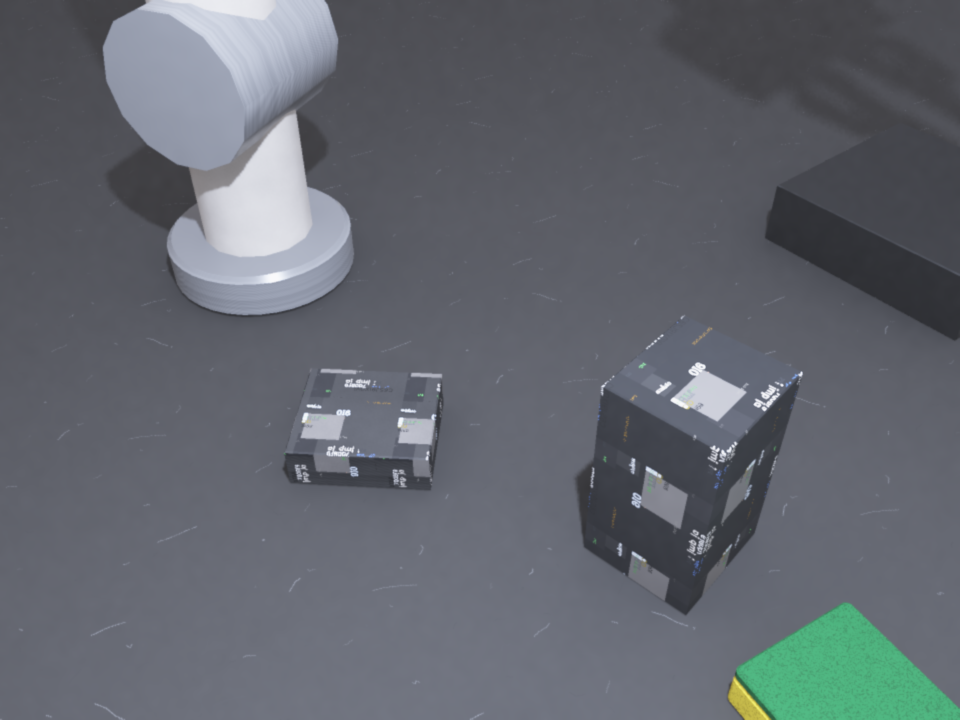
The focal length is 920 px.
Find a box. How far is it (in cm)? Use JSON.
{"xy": [686, 458], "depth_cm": 41.9}
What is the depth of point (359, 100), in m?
0.94
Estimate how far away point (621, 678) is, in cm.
45.5
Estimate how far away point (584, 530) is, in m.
0.52
